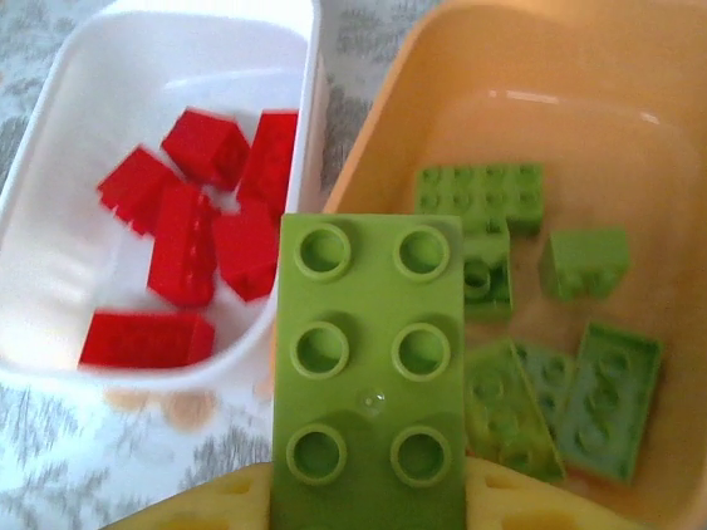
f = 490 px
If the white tub at column 3, row 302 gets towed away from the middle of the image, which side goes first, right or left? Answer in JSON. Answer: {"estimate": "left"}
If the robot turned its wrist camera as little as possible so that the white tub at column 3, row 302 ended up dead centre, would it turn right or left? Answer in JSON. Answer: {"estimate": "left"}
